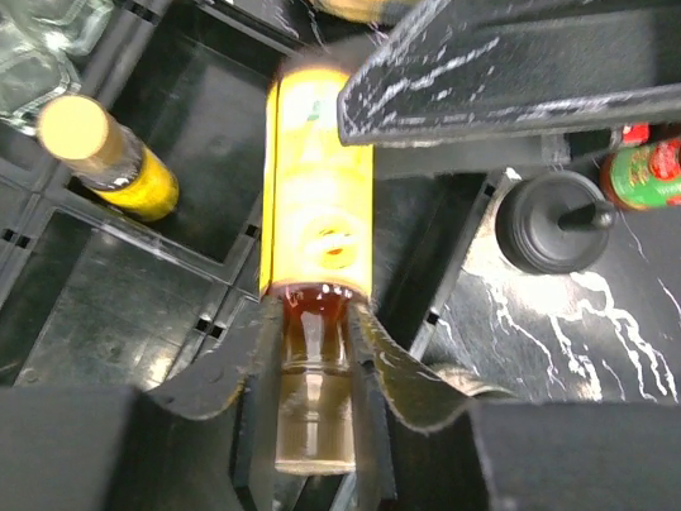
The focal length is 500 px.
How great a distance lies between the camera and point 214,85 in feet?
1.204

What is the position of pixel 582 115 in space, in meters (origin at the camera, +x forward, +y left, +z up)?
(0.102, -0.050, 0.029)

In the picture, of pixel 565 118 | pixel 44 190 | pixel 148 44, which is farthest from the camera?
pixel 148 44

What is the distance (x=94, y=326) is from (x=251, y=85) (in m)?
0.213

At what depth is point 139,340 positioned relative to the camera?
354 mm

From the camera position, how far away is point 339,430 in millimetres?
128

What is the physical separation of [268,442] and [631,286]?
413 millimetres

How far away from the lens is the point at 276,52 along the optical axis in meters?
0.338

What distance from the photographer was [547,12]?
0.341 feet

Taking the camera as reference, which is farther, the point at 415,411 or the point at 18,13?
the point at 18,13

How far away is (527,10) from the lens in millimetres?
105

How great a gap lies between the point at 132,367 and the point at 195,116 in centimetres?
19.0

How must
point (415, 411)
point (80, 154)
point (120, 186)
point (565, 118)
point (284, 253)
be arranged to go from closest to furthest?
point (415, 411) < point (565, 118) < point (284, 253) < point (80, 154) < point (120, 186)

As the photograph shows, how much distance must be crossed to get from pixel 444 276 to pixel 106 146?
20.1cm

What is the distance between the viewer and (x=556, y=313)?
40.3cm

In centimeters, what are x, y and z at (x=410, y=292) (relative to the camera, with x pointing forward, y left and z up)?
(35.5, -5.0, -2.7)

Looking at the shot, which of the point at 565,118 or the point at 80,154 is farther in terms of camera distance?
the point at 80,154

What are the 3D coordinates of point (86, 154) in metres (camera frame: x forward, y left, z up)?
(0.205, 0.108, 0.043)

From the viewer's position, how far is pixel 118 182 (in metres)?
0.247

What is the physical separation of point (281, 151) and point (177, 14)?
0.789ft

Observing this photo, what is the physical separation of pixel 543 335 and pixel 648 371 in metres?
0.098

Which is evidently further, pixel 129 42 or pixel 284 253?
pixel 129 42

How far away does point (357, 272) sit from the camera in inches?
5.48
